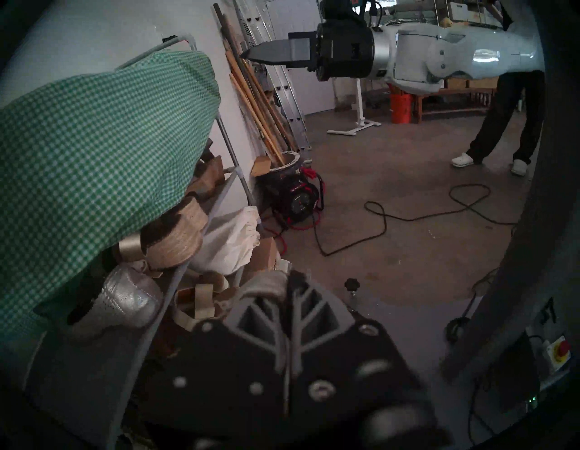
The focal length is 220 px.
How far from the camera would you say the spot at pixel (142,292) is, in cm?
24.2

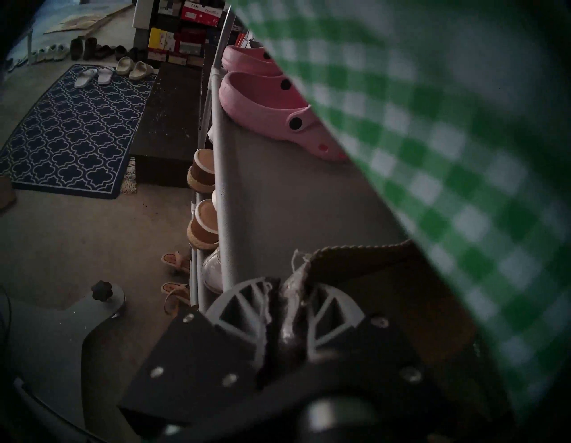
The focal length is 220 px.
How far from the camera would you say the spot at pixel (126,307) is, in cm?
64.4

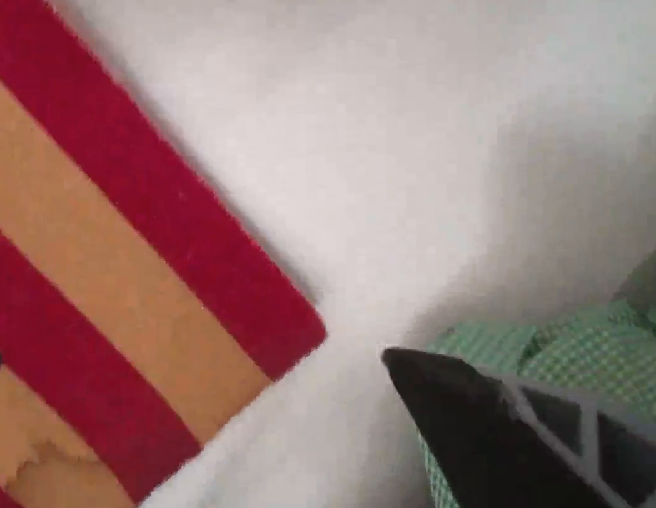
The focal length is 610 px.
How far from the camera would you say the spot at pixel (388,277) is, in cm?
38.1

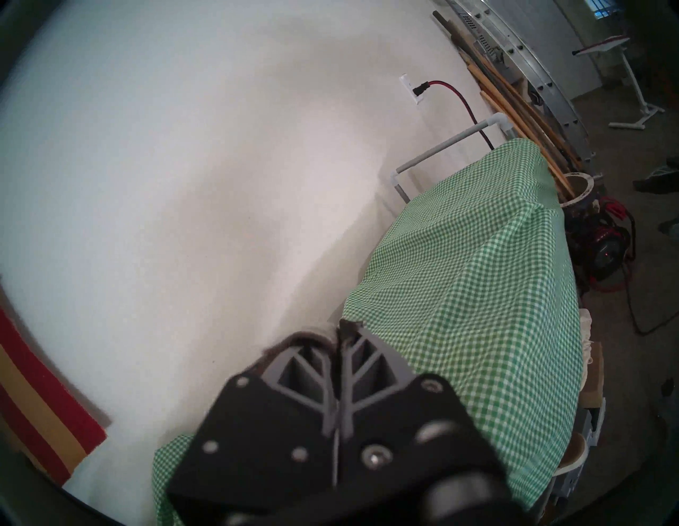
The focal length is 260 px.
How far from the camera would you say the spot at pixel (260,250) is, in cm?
43.1

